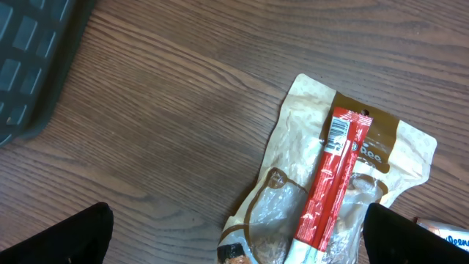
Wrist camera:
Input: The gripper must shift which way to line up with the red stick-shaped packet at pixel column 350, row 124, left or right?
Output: Right.
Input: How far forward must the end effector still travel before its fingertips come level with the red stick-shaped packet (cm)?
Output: The red stick-shaped packet is 12.3 cm ahead.
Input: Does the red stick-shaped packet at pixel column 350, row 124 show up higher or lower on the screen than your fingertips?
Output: In the photo, the red stick-shaped packet at pixel column 350, row 124 appears higher than the fingertips.
